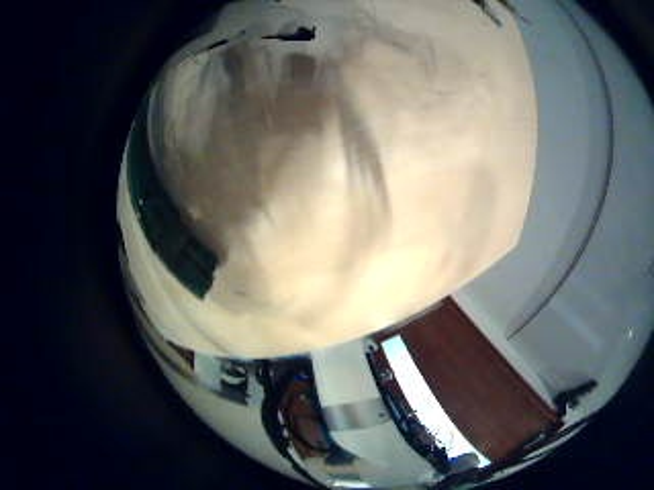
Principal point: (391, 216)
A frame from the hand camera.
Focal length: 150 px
proximity winner the spot at pixel (381,148) vs the spot at pixel (415,197) = spot at pixel (381,148)
range to the spot at pixel (395,260) (meters) = 0.124
the spot at pixel (430,141) distance from viewpoint (meters) = 0.092
